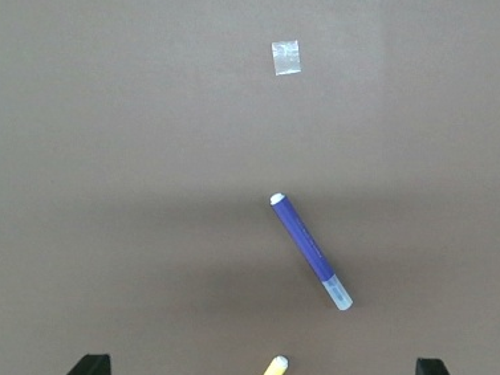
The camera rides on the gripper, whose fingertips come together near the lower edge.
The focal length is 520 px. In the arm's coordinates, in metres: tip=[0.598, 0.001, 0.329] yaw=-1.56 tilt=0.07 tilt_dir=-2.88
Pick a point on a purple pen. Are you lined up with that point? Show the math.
Purple pen: at (280, 202)
Spot straight below the gripper: (280, 187)
Error right in the picture ≈ 0.000 m
Error up in the picture ≈ -0.013 m
Picture right, in the arm's axes = (cos(yaw), sin(yaw)) = (cos(-1.56), sin(-1.56)) = (0.011, -1.000)
Picture up, in the arm's axes = (-sin(yaw), cos(yaw)) = (1.000, 0.011)
Move = error right * picture right + error up * picture up = 0.000 * (0.011, -1.000) + (-0.013) * (1.000, 0.011) = (-0.013, 0.000) m
Goal = tip + move = (0.598, 0.001) + (-0.013, 0.000) = (0.585, 0.001) m
Length of the move = sqrt((-0.013)^2 + 0.000^2) = 0.013 m
Lined up (within 0.02 m)? 0.013 < 0.02, so yes
